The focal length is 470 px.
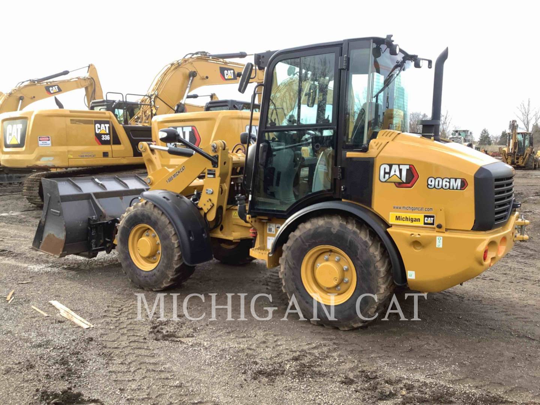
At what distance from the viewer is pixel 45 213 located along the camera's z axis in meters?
5.61

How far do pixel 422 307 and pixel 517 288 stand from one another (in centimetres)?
148

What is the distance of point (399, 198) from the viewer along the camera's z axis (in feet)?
11.7

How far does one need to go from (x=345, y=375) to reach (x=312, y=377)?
23cm

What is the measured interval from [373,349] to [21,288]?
149 inches

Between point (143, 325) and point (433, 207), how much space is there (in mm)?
2592

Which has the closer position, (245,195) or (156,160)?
(245,195)

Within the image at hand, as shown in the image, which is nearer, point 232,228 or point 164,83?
point 232,228

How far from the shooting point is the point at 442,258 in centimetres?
342

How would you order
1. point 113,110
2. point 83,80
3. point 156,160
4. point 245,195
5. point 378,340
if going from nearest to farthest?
1. point 378,340
2. point 245,195
3. point 156,160
4. point 113,110
5. point 83,80

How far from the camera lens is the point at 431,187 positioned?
3.45 meters

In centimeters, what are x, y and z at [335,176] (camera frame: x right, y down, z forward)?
(54, -21, 384)

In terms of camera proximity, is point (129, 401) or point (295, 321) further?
point (295, 321)

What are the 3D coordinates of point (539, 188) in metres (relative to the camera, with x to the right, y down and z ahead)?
(8.87, -0.45, 15.41)

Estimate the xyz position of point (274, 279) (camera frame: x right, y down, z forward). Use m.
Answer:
(0.05, 0.90, 5.48)

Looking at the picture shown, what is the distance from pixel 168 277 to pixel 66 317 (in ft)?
3.25

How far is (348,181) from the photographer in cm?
379

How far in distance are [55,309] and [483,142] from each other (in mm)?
58783

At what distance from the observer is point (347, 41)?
149 inches

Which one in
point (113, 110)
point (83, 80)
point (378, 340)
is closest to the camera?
point (378, 340)

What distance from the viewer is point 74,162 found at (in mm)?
10312

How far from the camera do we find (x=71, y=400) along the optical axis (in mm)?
2861

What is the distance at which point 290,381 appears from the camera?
122 inches
